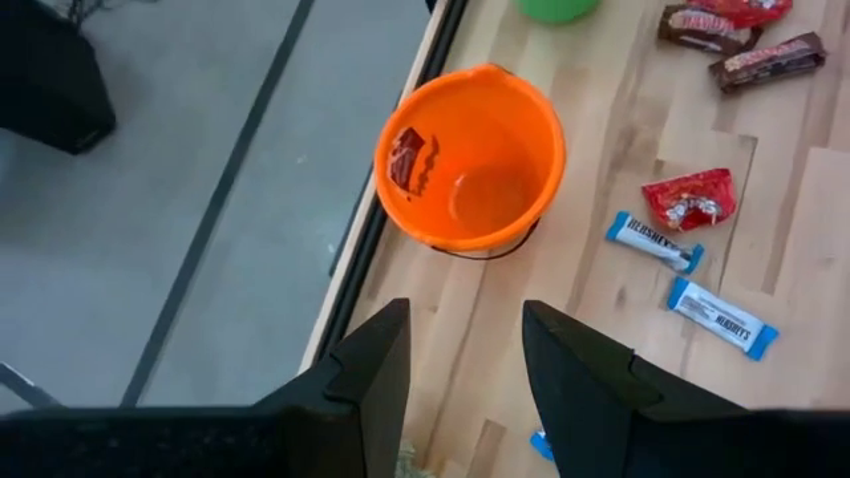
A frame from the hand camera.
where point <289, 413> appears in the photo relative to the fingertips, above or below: Below.
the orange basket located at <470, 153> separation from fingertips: 15.5in.
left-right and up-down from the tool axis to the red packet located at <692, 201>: Right: 9.8in, then down: 2.0in.
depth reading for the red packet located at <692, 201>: 16.6in.
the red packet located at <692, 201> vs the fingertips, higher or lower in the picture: Higher.
